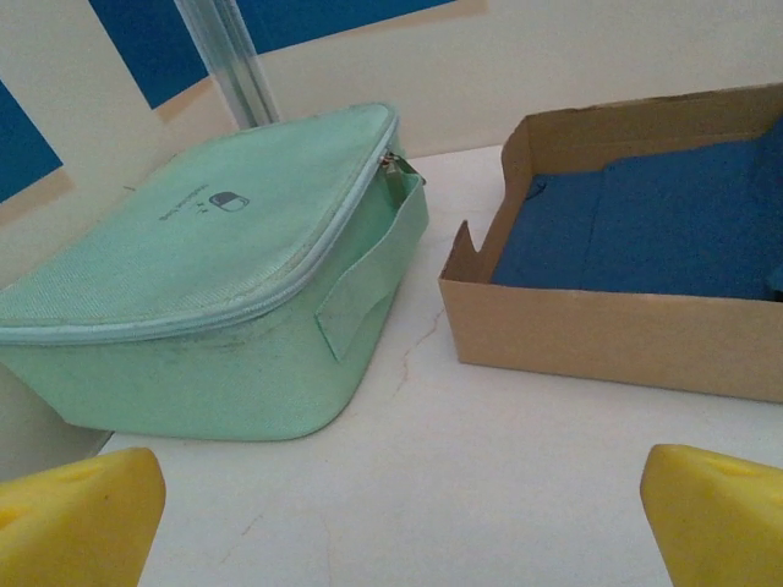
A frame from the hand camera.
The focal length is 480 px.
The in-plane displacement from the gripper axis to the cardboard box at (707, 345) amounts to 12.4 centimeters right and 2.9 centimeters down.
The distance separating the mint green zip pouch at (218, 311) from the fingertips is 14.1 centimeters.
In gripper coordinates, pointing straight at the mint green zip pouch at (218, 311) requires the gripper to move down.
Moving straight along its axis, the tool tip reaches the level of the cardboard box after 9.4 centimeters.
